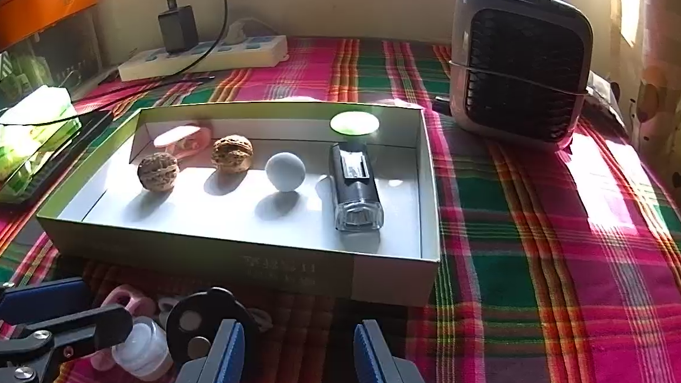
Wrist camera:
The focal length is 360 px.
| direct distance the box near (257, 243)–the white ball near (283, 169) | 8 cm. |
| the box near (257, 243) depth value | 16 cm. |
